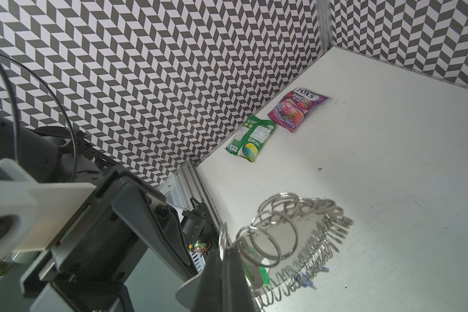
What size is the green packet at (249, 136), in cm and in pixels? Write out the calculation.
Physical span ≈ 14.9 cm
Edge pixels: (238, 155), (261, 119)
Span in the image = √((261 - 238)² + (155 - 119)²) = 43 px
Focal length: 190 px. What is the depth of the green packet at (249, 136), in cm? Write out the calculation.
Depth = focal length · physical span / span in the image = 190 · 14.9 / 43 = 65.8 cm
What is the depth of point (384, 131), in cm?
51.1
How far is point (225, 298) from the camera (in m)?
0.066
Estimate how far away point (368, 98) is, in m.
0.576
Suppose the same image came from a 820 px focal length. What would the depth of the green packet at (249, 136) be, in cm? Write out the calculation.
Depth = focal length · physical span / span in the image = 820 · 14.9 / 43 = 284.1 cm
